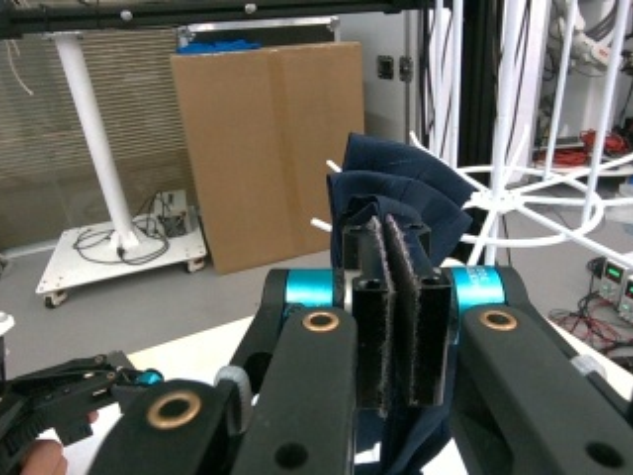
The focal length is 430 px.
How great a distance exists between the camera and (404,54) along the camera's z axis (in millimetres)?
1944

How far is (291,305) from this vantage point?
0.293ft

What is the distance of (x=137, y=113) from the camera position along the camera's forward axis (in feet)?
7.026

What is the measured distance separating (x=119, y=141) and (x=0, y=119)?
19.58 inches

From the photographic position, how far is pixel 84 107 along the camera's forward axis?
1790mm

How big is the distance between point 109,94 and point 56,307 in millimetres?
1003

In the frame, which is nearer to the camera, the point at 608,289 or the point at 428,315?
the point at 428,315

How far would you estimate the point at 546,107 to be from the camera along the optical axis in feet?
8.739

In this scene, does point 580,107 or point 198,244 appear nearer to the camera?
point 198,244

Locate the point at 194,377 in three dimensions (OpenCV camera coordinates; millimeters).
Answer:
(-122, 141, 441)

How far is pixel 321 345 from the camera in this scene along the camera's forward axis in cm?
6.5

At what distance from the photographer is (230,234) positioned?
6.319 ft

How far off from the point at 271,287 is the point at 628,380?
440 mm

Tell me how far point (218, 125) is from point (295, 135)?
322 mm

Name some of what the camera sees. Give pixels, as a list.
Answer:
- dark blue cloth (394, 198)

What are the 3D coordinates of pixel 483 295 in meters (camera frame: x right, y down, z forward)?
(0.033, 0.011, 0.082)

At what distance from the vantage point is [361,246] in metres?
0.099

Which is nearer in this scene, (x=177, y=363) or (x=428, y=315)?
(x=428, y=315)
